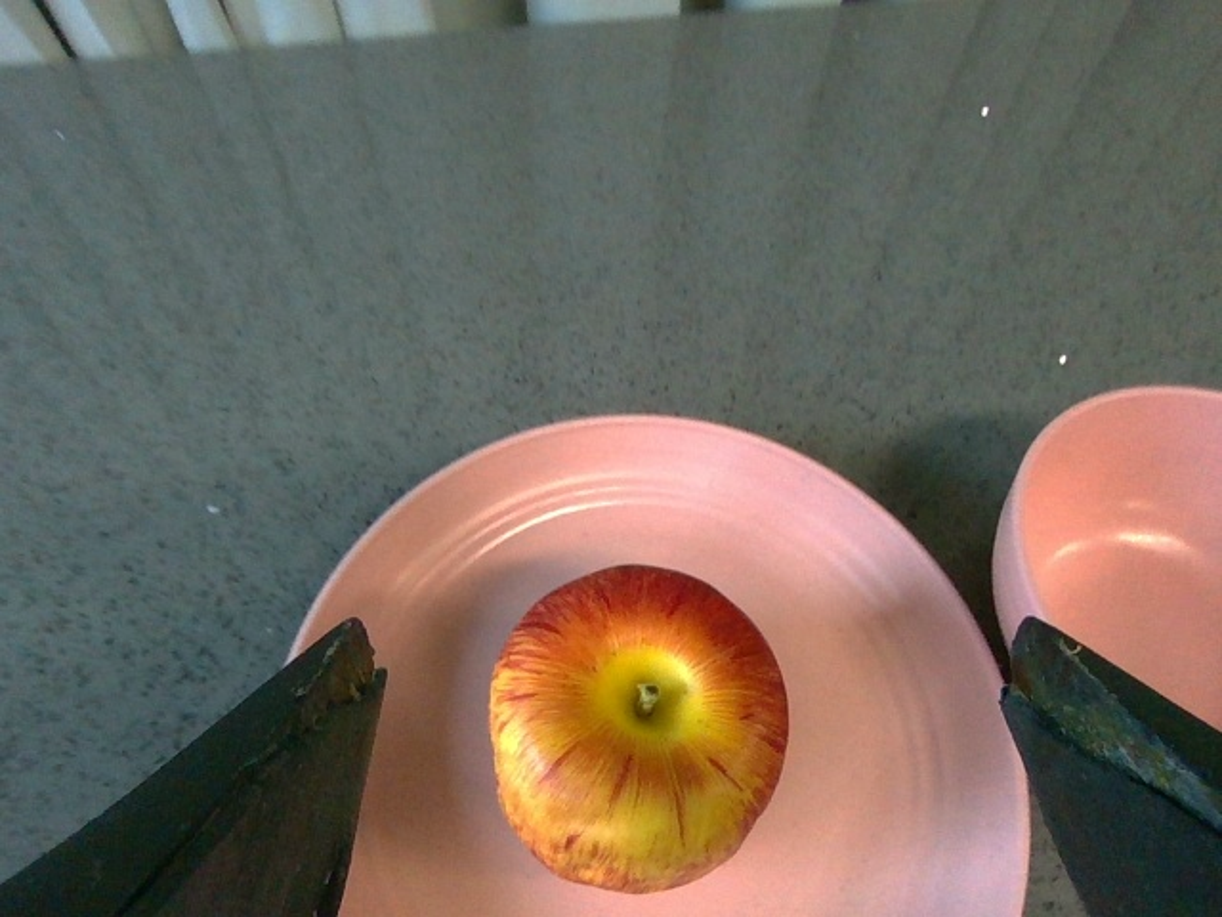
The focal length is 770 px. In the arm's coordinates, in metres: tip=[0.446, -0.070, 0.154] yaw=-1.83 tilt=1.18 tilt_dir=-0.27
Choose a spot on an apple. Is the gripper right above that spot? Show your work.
Apple: at (638, 707)
Where the gripper would land: (639, 770)
Gap right in the image ≈ 0.000 m
Gap up in the image ≈ 0.015 m
Image right, in the arm's axes = (cos(yaw), sin(yaw)) = (cos(-1.83), sin(-1.83)) = (-0.256, -0.967)
Image up, in the arm's axes = (-sin(yaw), cos(yaw)) = (0.967, -0.256)
Move = gap right × image right + gap up × image up = 0.000 × (-0.256, -0.967) + 0.015 × (0.967, -0.256) = (0.015, -0.004) m
Target = tip + move = (0.446, -0.070) + (0.015, -0.004) = (0.461, -0.074) m
Distance to move = √(0.015² + (-0.004)²) = 0.016 m
Lined up (within 0.02 m)? 0.016 < 0.02, so yes
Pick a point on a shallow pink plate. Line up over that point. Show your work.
Shallow pink plate: at (898, 812)
Where the gripper would land: (639, 770)
Gap right in the image ≈ 0.077 m
Gap up in the image ≈ 0.008 m, after correcting for the viewing angle (in raw pixels, the point is below the landing spot)
Image right, in the arm's axes = (cos(yaw), sin(yaw)) = (cos(-1.83), sin(-1.83)) = (-0.256, -0.967)
Image up, in the arm's axes = (-sin(yaw), cos(yaw)) = (0.967, -0.256)
Move = gap right × image right + gap up × image up = 0.077 × (-0.256, -0.967) + 0.008 × (0.967, -0.256) = (-0.012, -0.077) m
Target = tip + move = (0.446, -0.070) + (-0.012, -0.077) = (0.434, -0.147) m
Distance to move = √((-0.012)² + (-0.077)²) = 0.078 m
Lined up already (within 0.02 m)? 0.078 ≥ 0.02, so no
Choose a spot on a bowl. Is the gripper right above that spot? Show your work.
Bowl: at (1110, 530)
Where the gripper would land: (639, 770)
Gap right in the image ≈ 0.170 m
Gap up in the image ≈ 0.101 m
Image right, in the arm's axes = (cos(yaw), sin(yaw)) = (cos(-1.83), sin(-1.83)) = (-0.256, -0.967)
Image up, in the arm's axes = (-sin(yaw), cos(yaw)) = (0.967, -0.256)
Move = gap right × image right + gap up × image up = 0.170 × (-0.256, -0.967) + 0.101 × (0.967, -0.256) = (0.054, -0.190) m
Target = tip + move = (0.446, -0.070) + (0.054, -0.190) = (0.500, -0.260) m
Distance to move = √(0.054² + (-0.190)²) = 0.198 m
Lined up (within 0.02 m)? 0.198 ≥ 0.02, so no
